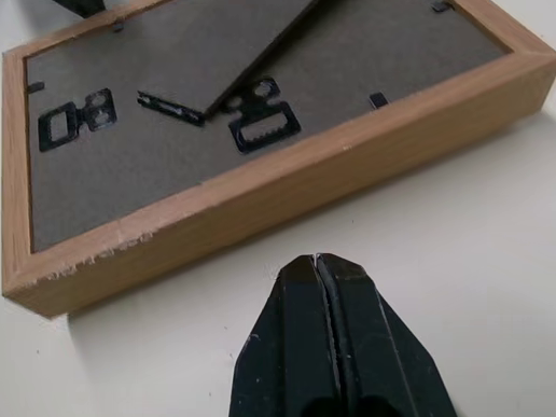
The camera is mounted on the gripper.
Depth to pixel x=56, y=176, please. I need it in meters. Number only. Answer: 0.143
Looking at this photo, what's the depth of pixel x=256, y=193 in meters? Number only. Answer: 0.124
How distant is pixel x=256, y=193 from pixel x=46, y=153 in meters? Number only. Answer: 0.082
the depth at pixel x=387, y=112 in meters? Number only. Answer: 0.128
Is pixel x=524, y=224 out past 0.08 metres from the camera? Write 1 for yes and 0 for no. Answer: 1
distance from camera to pixel x=50, y=237 in meters? Number only. Answer: 0.127
What's the 3D distance pixel x=50, y=237 to pixel x=178, y=15 in meters? Number only. Answer: 0.113
Tell me the distance from the viewpoint to pixel x=46, y=153. I need it in meters. Number only. Answer: 0.151
